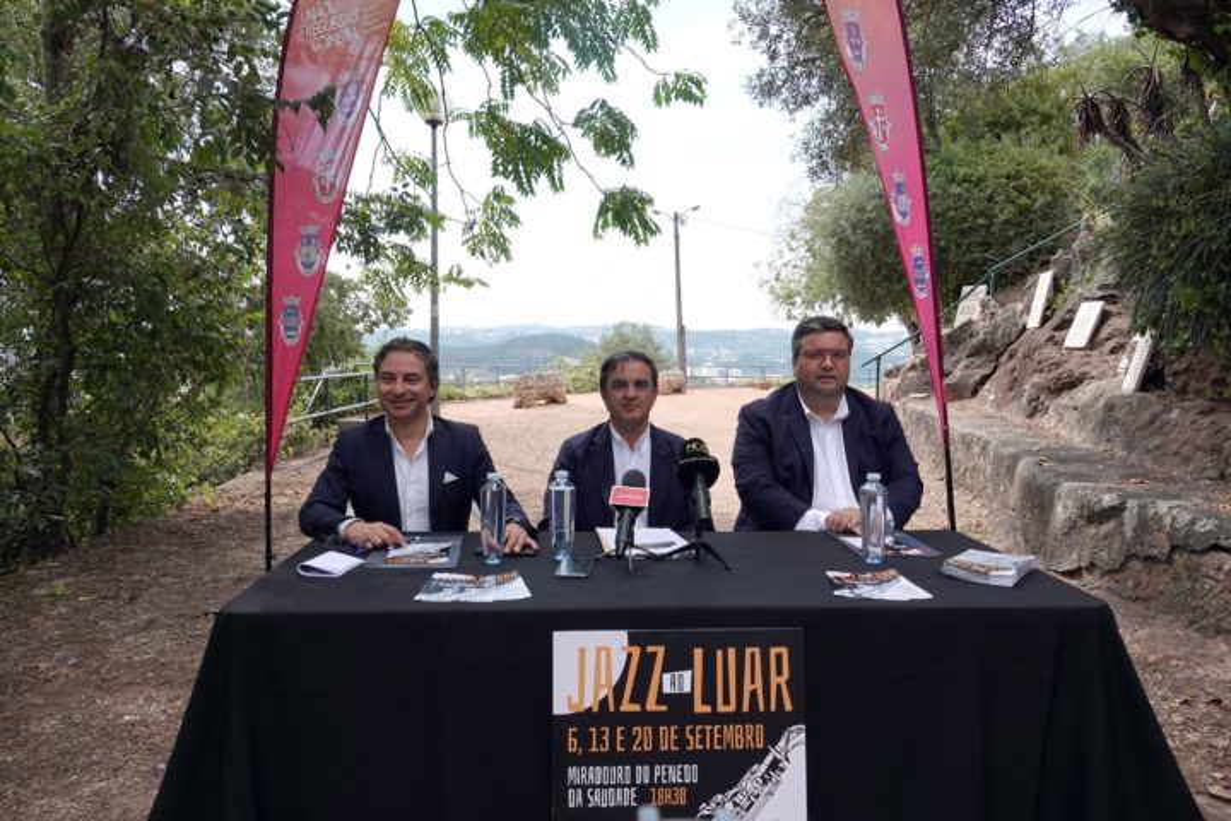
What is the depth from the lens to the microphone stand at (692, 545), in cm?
204.8
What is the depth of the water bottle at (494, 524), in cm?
201.8
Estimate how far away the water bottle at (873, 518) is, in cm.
203.3
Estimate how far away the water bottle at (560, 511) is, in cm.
205.2
